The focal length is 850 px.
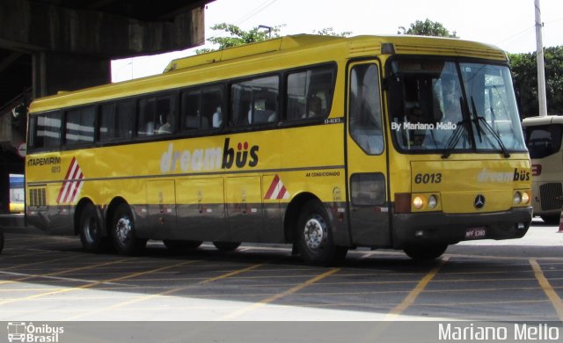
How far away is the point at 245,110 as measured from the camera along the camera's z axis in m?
14.2

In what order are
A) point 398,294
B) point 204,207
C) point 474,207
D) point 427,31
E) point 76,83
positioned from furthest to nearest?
1. point 427,31
2. point 76,83
3. point 204,207
4. point 474,207
5. point 398,294

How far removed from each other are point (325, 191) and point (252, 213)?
6.01ft

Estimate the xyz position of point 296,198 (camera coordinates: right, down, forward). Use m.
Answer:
(0.24, 0.42, 13.26)

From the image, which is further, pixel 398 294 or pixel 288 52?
pixel 288 52

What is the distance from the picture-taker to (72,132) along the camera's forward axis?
62.0 ft

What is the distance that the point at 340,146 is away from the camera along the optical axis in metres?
12.3

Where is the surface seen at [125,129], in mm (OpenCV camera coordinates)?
(-3180, -851, 17219)

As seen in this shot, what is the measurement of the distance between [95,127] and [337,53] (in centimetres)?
747

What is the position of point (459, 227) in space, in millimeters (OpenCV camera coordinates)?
(2454, 770, 11648)

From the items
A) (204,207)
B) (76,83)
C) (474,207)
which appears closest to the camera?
(474,207)

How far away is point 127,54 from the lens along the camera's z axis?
93.7 ft

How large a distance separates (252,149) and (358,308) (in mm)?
5374

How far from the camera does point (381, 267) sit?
13062mm

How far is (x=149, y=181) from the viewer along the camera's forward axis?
16500mm

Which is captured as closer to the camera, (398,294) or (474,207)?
(398,294)

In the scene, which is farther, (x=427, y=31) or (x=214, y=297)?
(x=427, y=31)

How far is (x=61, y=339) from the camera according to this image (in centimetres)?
784

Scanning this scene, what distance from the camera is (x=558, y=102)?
49000mm

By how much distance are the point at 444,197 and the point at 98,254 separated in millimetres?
9084

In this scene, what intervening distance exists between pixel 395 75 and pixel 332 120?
126cm

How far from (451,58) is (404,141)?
1.53 metres

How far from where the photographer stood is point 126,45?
28406mm
